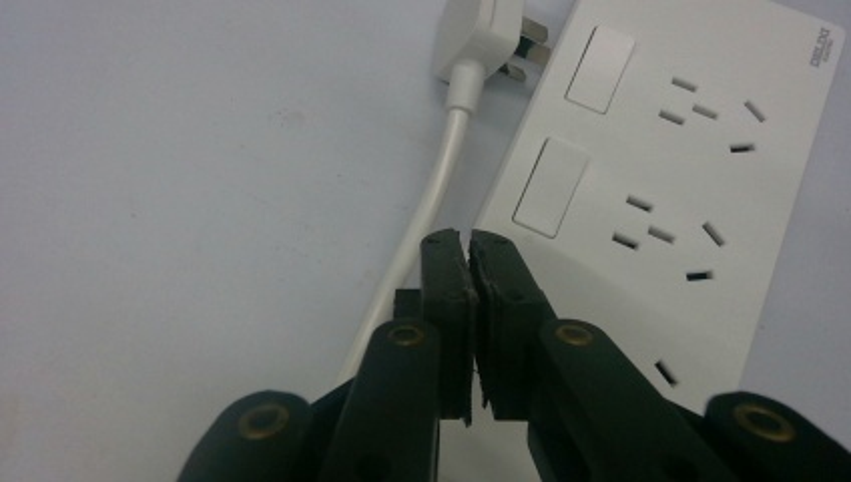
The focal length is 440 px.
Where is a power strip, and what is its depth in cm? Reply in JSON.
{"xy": [639, 203], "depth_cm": 13.0}
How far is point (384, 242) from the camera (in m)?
0.154
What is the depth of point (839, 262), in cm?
15.0
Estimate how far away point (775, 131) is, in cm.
13.5
